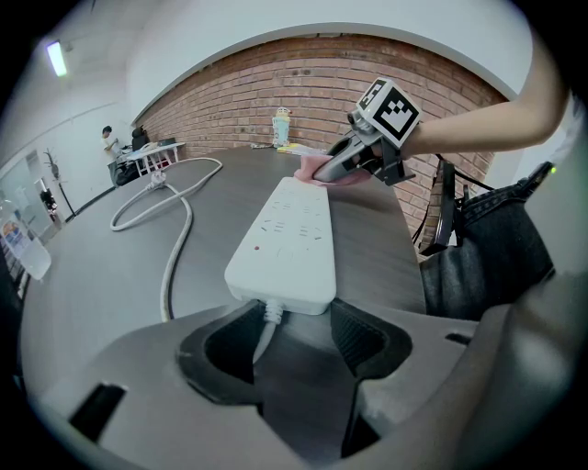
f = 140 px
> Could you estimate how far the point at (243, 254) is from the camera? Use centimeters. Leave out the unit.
11.7
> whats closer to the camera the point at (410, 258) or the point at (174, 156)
point at (410, 258)
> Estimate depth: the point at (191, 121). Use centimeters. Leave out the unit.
102.8
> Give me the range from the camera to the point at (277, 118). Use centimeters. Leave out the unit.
62.3
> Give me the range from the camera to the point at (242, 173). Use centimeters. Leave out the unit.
35.1
